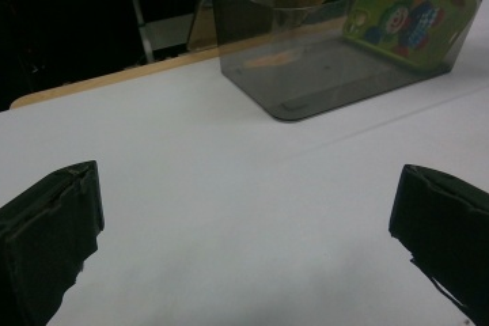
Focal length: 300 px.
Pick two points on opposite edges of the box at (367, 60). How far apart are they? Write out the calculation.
Physical size ≈ 25.2 cm
Endpoints: (220, 60), (454, 60)
Size in the image = 454 − 220 = 234 px
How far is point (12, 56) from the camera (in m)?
1.205
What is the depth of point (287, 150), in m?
0.247
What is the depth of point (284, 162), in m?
0.236
